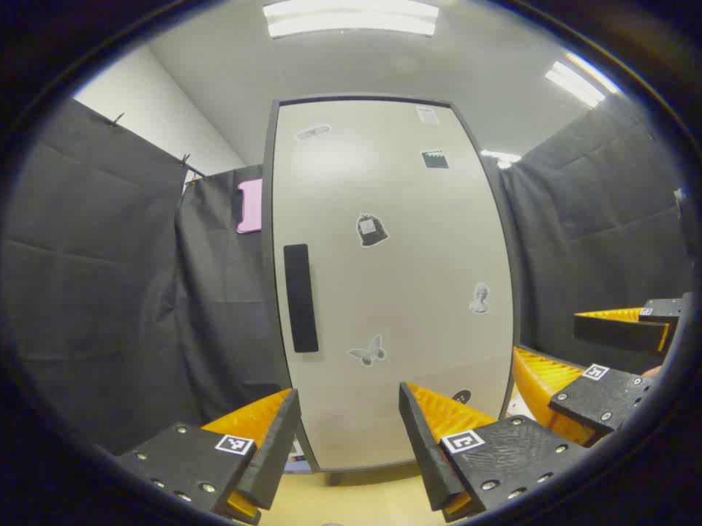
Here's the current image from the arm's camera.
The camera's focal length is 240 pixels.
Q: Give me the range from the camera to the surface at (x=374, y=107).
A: About 397 millimeters
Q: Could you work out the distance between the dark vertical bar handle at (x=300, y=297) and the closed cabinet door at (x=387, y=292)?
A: About 124 millimeters
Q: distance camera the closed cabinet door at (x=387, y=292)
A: About 332 millimeters
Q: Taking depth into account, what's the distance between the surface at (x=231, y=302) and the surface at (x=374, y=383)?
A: About 943 millimeters
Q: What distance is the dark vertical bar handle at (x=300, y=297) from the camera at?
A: About 316 millimeters
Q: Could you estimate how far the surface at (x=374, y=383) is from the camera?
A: About 310 millimeters
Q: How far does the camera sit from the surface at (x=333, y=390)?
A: About 305 millimeters
